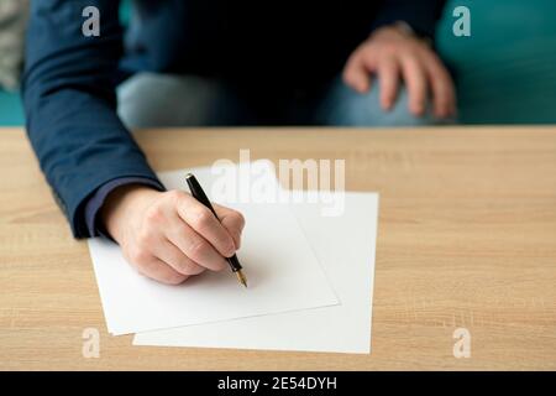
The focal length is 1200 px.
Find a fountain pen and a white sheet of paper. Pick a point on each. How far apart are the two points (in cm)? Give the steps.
Fountain pen: pixel (206, 203), depth ≈ 115.1 cm
White sheet of paper: pixel (218, 292), depth ≈ 114.5 cm
Gap in the image plane ≈ 8.6 cm
Depth gap = 115.1 − 114.5 = 0.6 cm
Total distance = √(gap in the image plane² + depth gap²) = √(8.6² + 0.6²) = 8.6 cm
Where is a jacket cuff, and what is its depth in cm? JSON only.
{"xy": [101, 198], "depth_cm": 123.1}
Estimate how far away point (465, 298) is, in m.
1.131
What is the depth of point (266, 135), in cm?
139.8
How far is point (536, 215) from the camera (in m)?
1.240
